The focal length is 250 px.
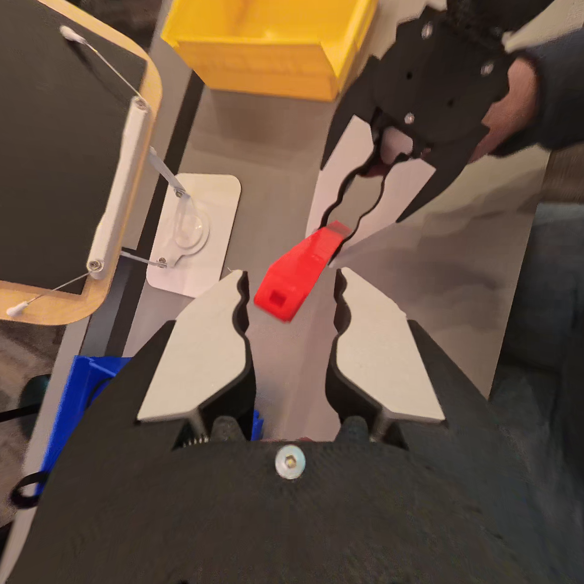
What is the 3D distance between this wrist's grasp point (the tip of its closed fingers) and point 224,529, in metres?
0.114

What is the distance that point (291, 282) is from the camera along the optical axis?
0.105 meters

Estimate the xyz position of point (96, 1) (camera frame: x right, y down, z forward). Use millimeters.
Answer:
(-1535, -2287, 1928)

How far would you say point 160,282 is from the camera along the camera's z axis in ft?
1.526

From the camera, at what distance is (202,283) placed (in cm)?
43.5

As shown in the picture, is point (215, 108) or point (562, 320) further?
point (215, 108)

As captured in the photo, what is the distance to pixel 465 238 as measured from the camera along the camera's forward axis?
1.031 ft

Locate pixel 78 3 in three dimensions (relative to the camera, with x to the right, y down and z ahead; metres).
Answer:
(-1.744, -2.357, 2.000)

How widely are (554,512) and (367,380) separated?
0.387 metres

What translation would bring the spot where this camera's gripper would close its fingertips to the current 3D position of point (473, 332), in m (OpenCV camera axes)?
(0.222, 0.060, 0.157)

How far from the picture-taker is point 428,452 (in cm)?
5.4

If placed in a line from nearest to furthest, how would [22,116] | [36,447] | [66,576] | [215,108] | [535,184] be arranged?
1. [66,576]
2. [22,116]
3. [535,184]
4. [215,108]
5. [36,447]

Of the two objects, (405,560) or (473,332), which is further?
(473,332)

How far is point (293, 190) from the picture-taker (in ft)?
1.318

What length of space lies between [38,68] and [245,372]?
39.6 centimetres

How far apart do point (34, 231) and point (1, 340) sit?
242.4cm

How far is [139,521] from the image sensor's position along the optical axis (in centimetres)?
4.2

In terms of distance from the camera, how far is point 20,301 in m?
0.257

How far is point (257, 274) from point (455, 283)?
282 mm

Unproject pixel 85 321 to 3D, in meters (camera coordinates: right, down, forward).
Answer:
(-0.442, 0.063, 0.523)

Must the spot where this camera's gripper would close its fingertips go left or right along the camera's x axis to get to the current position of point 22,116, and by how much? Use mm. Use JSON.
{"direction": "left", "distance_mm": 272}

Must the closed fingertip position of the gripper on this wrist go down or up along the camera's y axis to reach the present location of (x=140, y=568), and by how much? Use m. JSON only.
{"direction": "down", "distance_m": 0.052}

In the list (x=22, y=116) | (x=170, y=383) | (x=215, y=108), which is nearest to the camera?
(x=170, y=383)

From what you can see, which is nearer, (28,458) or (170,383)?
(170,383)

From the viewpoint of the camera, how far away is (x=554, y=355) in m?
0.318

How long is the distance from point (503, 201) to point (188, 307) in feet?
1.274

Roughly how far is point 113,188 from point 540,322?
0.545 m
